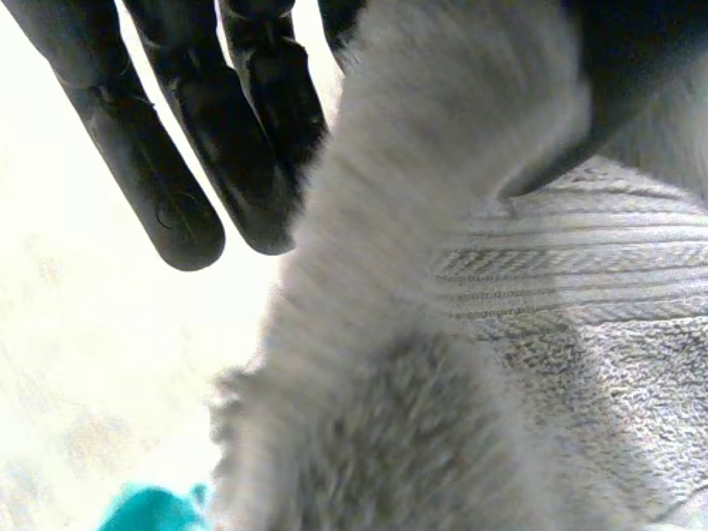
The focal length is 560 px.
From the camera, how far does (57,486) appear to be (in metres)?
0.646

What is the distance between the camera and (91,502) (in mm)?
663

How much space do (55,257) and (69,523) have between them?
0.322 meters

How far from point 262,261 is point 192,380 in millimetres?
176

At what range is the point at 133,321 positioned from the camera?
2.182 ft

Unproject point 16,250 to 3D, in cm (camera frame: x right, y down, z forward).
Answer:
(-37.8, -1.7, 60.5)

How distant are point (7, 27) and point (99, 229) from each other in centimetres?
23.7

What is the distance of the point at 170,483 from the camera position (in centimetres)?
62.5

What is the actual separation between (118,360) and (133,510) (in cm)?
19.7

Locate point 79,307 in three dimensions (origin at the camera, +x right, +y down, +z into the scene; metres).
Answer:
(-0.322, 0.049, 0.638)

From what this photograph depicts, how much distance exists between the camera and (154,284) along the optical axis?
0.671m

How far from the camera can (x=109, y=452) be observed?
66.8 cm

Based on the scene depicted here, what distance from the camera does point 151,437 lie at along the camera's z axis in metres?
0.687

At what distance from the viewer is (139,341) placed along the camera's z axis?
0.670 m

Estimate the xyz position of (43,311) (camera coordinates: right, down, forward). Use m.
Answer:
(-0.357, 0.053, 0.622)

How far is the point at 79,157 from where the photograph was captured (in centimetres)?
62.4
